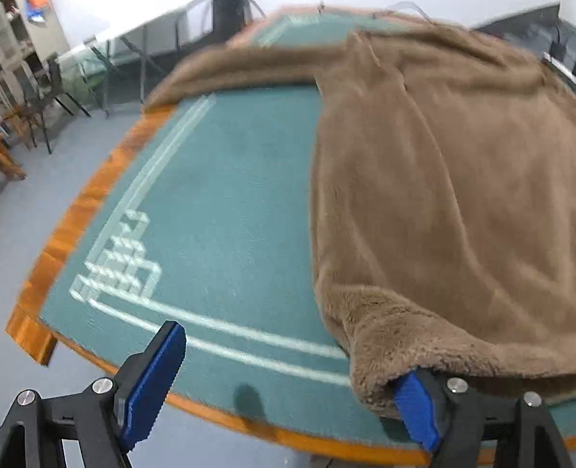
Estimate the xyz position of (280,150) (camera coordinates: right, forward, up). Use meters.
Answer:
(-0.005, 0.211, 0.062)

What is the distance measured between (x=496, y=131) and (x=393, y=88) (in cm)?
10.6

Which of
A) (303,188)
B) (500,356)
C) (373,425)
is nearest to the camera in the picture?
(500,356)

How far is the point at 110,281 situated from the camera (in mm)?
156

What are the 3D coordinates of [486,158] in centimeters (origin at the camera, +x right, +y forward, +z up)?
(15.2, 18.2, 5.9)

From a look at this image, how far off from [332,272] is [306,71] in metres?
0.258

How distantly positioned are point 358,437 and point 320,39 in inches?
18.69

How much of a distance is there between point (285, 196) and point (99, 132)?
7.416 feet

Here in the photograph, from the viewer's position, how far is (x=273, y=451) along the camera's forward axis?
678 mm

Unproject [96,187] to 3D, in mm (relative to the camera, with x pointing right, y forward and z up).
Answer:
(-167, 216, 42)

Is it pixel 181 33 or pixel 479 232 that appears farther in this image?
pixel 181 33

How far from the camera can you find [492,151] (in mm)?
185

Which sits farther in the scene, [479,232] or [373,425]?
[479,232]

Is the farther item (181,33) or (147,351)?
(181,33)

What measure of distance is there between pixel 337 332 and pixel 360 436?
4.9cm

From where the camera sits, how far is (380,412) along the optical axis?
3.77 inches

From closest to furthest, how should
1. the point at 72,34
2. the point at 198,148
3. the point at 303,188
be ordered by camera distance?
1. the point at 303,188
2. the point at 198,148
3. the point at 72,34

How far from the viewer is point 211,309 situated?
0.141m

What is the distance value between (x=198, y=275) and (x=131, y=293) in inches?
1.71

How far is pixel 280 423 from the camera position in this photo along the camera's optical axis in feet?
0.351

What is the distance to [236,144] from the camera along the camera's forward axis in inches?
8.71

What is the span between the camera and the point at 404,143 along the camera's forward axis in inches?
7.68

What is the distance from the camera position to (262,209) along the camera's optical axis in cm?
17.8
